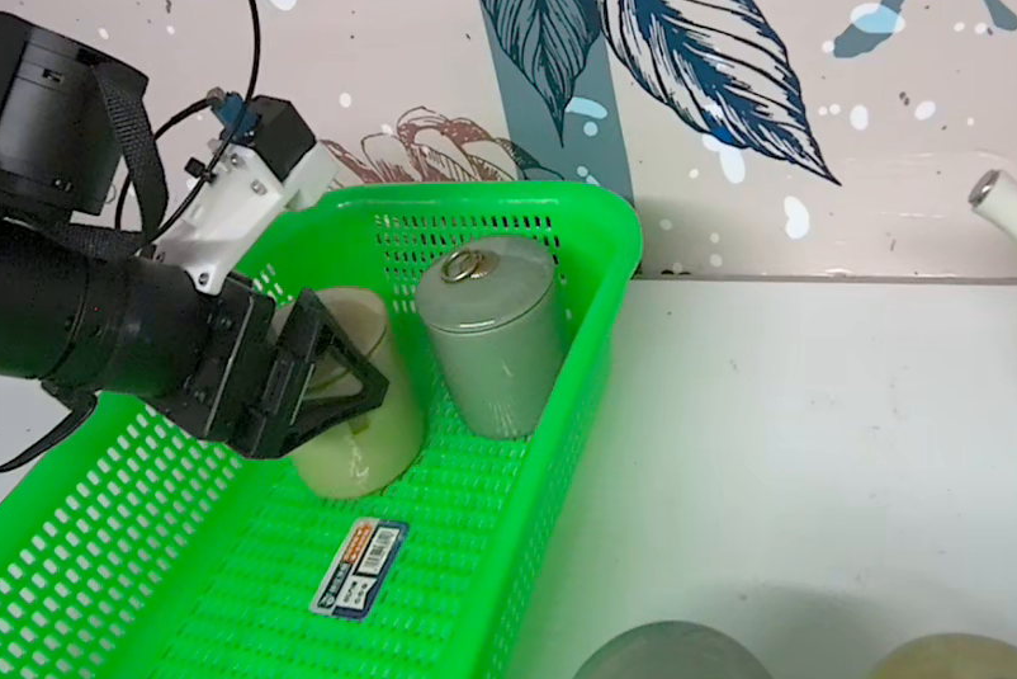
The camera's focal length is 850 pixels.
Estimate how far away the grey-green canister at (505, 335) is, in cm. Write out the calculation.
True size ~ 7.7 cm
Edge pixels: (438, 365), (566, 309)
Size in pixels = sqrt((566 - 438)**2 + (365 - 309)**2) = 140 px
Depth = focal length * true size / size in pixels = 850 * 7.7 / 140 = 46.8 cm
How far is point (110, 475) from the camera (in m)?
0.44
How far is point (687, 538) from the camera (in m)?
0.43
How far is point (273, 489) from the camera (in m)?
0.51
